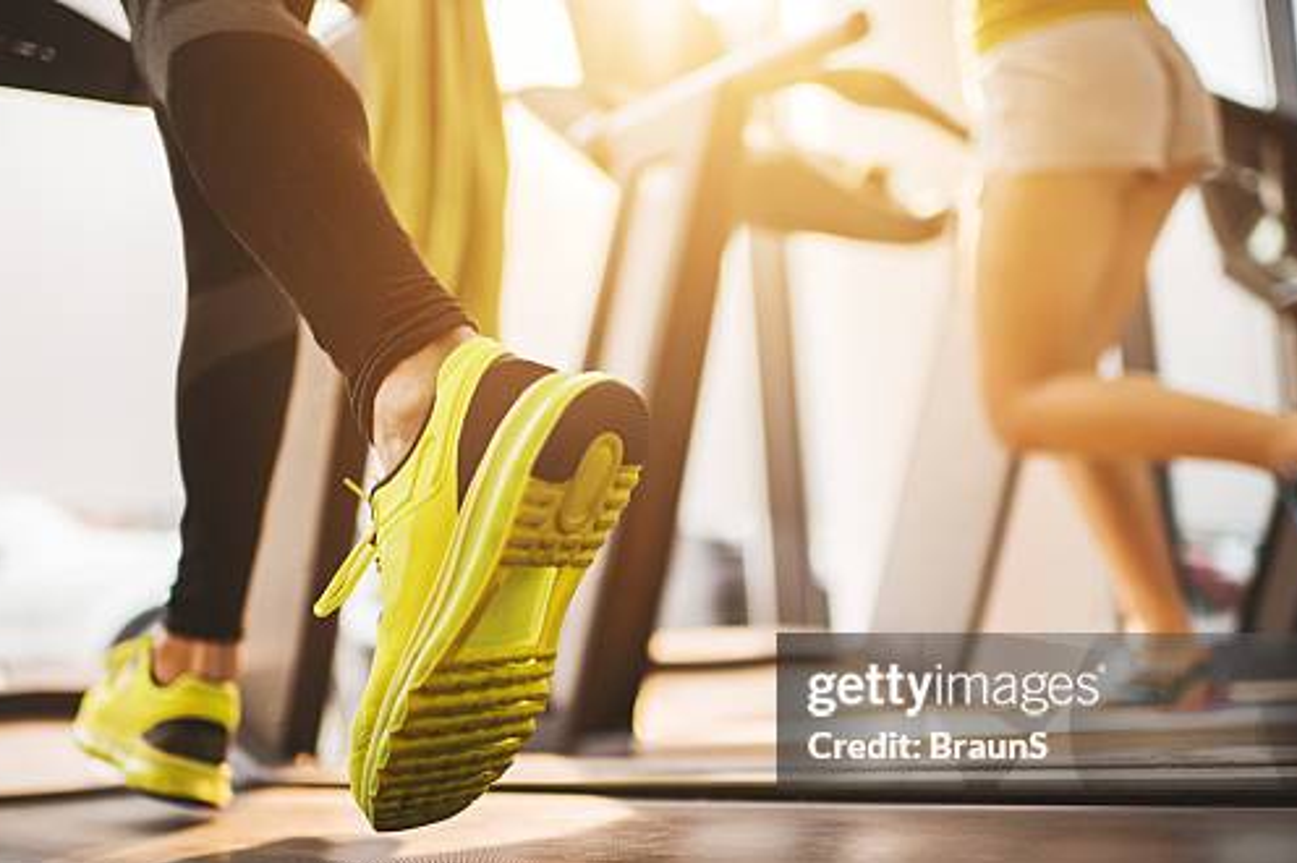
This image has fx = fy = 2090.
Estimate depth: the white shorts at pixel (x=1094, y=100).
Approximately 6.5 feet
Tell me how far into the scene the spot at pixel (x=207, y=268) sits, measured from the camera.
Approximately 5.7 feet
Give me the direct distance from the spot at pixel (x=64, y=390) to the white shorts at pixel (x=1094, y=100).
Approximately 3.8 feet
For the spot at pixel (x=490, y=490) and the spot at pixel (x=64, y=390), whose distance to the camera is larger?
The spot at pixel (x=64, y=390)
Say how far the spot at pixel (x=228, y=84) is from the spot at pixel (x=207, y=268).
Approximately 0.9 feet
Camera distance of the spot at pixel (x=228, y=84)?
Approximately 4.8 feet
